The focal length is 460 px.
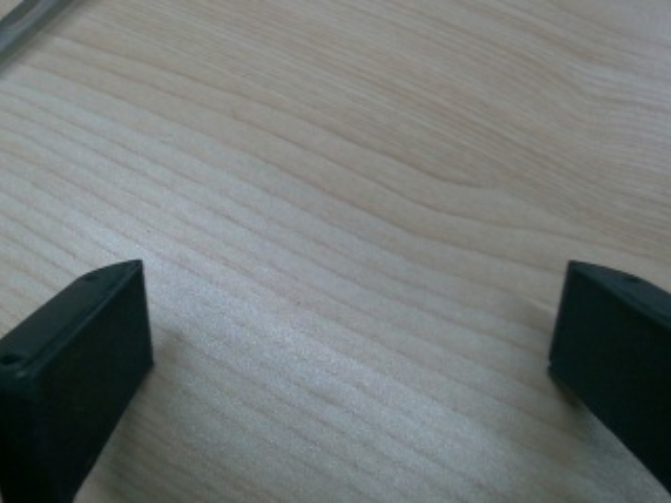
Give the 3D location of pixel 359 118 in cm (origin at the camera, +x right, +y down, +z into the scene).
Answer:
(0.7, -3.8, 13.1)

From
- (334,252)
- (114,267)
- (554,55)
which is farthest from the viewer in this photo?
(554,55)

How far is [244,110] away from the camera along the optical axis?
0.432ft

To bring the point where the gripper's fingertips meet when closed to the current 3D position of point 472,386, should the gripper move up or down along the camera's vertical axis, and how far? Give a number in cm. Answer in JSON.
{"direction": "down", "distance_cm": 2.3}

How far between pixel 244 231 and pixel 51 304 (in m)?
0.052

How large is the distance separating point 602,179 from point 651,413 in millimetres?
76

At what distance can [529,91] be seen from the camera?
13.7cm

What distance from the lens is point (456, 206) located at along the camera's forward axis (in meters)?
0.119

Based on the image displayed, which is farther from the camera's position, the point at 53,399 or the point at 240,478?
the point at 240,478

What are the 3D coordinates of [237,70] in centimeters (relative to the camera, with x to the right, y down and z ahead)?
(-3.0, -5.6, 13.9)

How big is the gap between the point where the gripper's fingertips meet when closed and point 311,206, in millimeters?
21

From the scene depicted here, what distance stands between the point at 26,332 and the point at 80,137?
0.276ft

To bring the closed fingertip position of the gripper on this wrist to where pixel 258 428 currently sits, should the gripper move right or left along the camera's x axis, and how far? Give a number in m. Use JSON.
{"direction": "left", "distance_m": 0.018}

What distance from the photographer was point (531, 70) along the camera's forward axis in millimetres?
142

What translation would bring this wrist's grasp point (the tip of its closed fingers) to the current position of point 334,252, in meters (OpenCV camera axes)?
(-0.003, -0.006, -0.001)

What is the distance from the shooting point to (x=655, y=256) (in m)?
0.114

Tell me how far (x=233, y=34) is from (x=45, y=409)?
0.129 metres

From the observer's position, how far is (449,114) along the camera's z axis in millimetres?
133

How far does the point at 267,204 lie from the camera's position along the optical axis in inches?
4.64

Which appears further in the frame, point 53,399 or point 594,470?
point 594,470

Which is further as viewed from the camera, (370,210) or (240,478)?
(370,210)

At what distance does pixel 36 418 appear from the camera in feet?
0.177

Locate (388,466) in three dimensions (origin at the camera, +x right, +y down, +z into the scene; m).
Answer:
(0.011, 0.043, 0.092)

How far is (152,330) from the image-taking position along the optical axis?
0.336 feet

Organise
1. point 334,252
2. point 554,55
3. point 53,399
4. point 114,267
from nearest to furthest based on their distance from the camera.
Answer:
point 53,399
point 114,267
point 334,252
point 554,55

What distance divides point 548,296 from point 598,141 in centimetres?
5.1

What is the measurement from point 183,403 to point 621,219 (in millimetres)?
114
